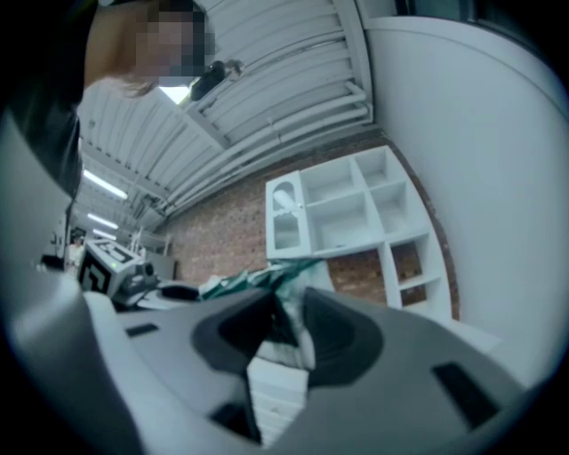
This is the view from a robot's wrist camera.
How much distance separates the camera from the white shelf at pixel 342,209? It's 0.930 m away.
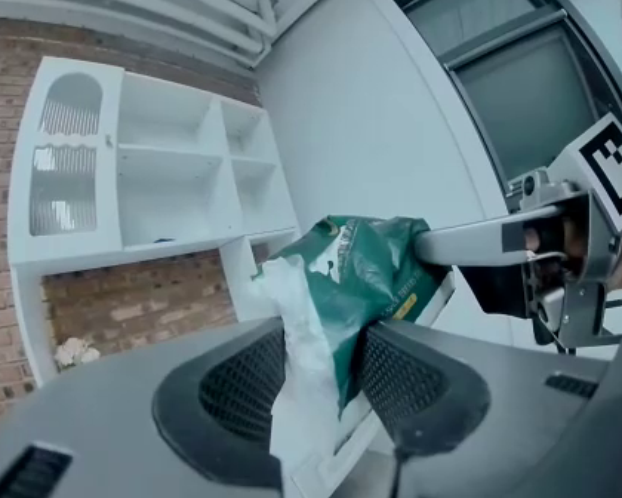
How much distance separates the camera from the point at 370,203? It's 1.080 m away.
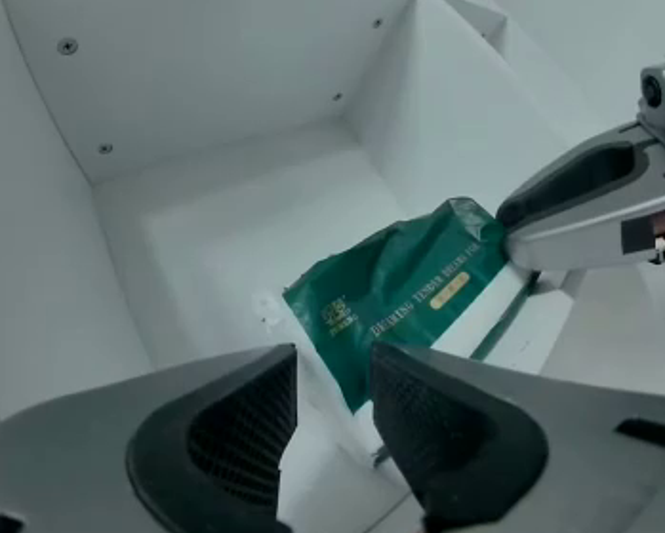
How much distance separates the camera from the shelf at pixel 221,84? It's 0.247 m away.
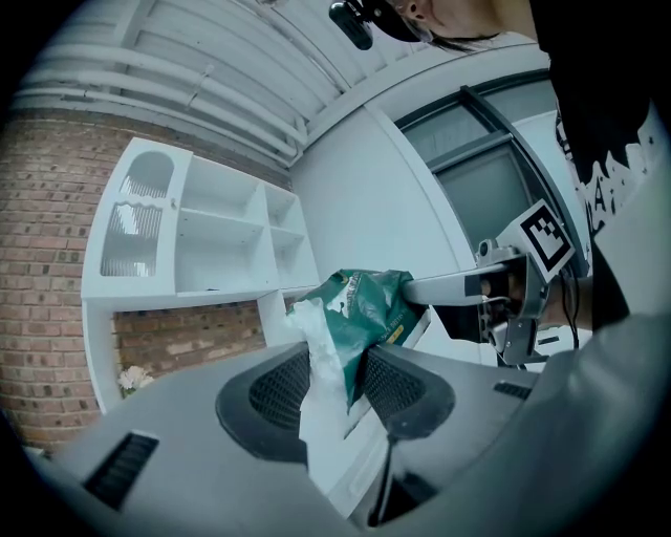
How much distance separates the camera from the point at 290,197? It's 1.008 m away.
